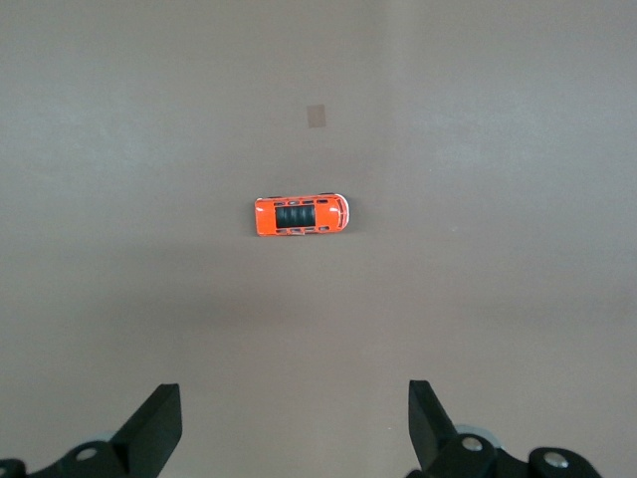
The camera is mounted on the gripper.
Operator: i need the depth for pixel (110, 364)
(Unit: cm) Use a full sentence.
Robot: The range from the camera to pixel (110, 364) is 58.7 centimeters.
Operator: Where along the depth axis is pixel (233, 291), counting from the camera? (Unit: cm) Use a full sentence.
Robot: The camera is separated from pixel (233, 291) by 56.3 centimeters.
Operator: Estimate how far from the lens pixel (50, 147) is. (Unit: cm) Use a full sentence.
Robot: The distance from the camera to pixel (50, 147) is 53.7 centimeters.
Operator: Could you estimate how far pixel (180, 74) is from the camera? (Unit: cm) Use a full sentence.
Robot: The camera sees pixel (180, 74) at a depth of 51.6 centimeters.
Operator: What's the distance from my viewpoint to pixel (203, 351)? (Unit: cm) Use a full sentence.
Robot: The z-distance from the camera to pixel (203, 351) is 57.9 centimeters.
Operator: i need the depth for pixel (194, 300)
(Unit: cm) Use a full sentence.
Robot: The camera sees pixel (194, 300) at a depth of 56.7 centimeters.
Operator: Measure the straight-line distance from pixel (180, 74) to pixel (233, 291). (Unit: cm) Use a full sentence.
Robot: The distance separating pixel (180, 74) and pixel (233, 291) is roughly 30.8 centimeters.
